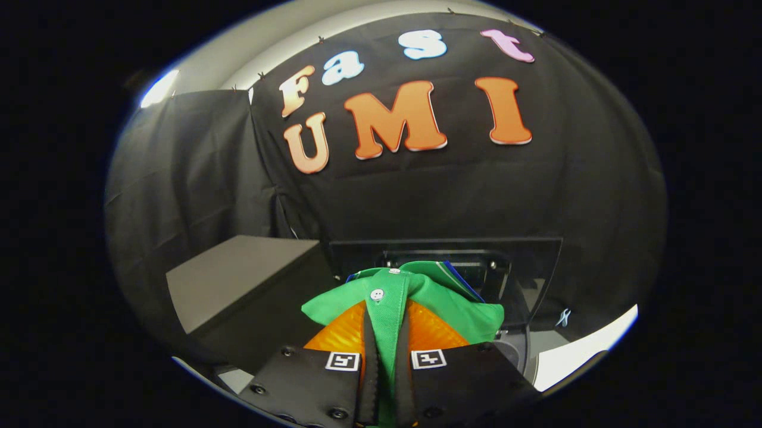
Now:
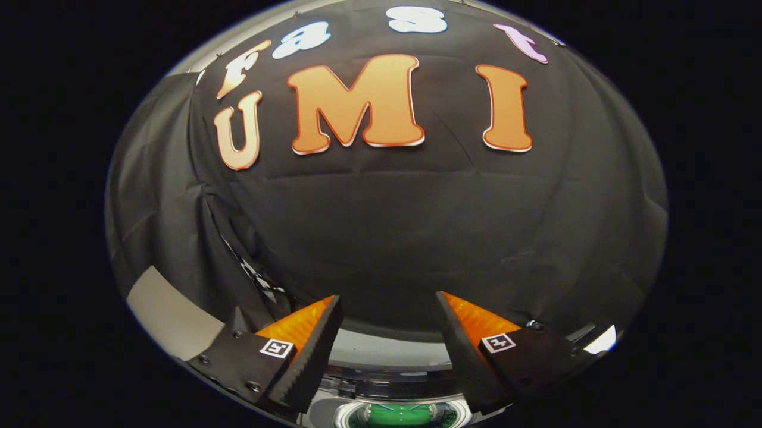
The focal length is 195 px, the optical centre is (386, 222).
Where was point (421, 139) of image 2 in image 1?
[445, 142]
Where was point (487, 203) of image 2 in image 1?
[502, 185]
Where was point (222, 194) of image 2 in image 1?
[292, 194]
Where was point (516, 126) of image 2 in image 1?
[515, 124]
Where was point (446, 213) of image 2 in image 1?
[471, 196]
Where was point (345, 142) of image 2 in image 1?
[393, 149]
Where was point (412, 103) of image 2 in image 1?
[434, 117]
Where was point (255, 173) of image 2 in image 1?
[324, 175]
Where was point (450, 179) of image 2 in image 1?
[471, 169]
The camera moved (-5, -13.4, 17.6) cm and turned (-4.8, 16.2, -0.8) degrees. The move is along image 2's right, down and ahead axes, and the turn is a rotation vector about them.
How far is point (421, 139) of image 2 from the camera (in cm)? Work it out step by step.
Match in image 1: (445, 142)
Lens distortion: too large to triangulate
Depth by eye ≈ 44.0 cm
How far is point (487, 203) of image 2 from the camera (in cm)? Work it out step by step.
Match in image 1: (502, 185)
Lens distortion: too large to triangulate
Depth by eye ≈ 49.1 cm
